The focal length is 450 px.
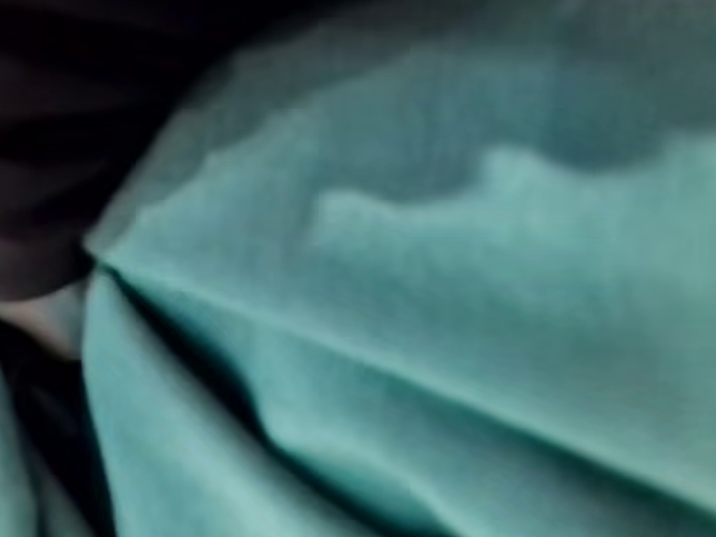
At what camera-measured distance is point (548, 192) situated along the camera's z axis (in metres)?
0.056

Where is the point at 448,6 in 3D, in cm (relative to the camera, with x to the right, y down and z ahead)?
(1.2, -3.7, 6.7)

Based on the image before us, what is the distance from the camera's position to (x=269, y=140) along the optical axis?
2.62 inches

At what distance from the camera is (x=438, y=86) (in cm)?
6.4

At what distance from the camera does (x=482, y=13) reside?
6.6 cm

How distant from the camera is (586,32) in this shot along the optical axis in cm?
6.3

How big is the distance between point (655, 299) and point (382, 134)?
0.038 metres

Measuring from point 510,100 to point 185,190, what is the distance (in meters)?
0.047

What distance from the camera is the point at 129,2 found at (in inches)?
2.32

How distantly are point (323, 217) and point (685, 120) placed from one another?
0.042 metres

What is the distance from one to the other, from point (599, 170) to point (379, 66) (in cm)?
3.2

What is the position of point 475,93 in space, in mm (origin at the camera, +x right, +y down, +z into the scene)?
(15, -23, 63)

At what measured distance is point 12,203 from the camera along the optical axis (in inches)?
2.49

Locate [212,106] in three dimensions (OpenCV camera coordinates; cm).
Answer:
(-2.3, -2.6, 7.1)

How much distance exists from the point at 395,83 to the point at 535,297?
3.5 centimetres

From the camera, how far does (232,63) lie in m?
0.073

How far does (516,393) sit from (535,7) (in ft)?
0.167

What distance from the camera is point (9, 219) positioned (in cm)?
6.5
